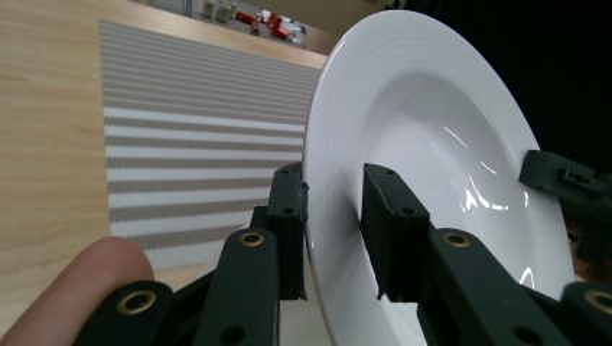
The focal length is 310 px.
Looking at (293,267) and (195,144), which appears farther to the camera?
(195,144)

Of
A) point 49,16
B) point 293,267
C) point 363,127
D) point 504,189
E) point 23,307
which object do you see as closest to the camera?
point 293,267

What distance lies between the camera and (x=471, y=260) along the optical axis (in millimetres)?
60

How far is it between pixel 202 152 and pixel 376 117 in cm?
18.1

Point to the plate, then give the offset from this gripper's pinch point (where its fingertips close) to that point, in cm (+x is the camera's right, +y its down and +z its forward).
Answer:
(433, 166), offset (6.2, -1.1, 6.2)

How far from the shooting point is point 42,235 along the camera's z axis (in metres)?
0.173

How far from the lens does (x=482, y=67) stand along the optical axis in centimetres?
18.8

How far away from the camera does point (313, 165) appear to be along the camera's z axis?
3.59 inches

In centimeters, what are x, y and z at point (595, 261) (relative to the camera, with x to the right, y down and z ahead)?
(20.2, 6.2, 21.7)

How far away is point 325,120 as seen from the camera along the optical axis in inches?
3.86

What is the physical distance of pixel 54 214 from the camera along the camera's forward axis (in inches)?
7.22

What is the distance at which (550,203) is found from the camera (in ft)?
0.659

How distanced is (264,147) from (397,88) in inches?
7.32

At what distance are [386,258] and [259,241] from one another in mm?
31

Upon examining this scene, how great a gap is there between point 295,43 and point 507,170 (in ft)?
6.939

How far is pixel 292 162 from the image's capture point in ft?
1.047

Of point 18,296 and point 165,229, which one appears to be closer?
point 18,296

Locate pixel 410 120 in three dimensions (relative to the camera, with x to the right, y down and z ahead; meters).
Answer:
(0.056, -0.028, 0.166)
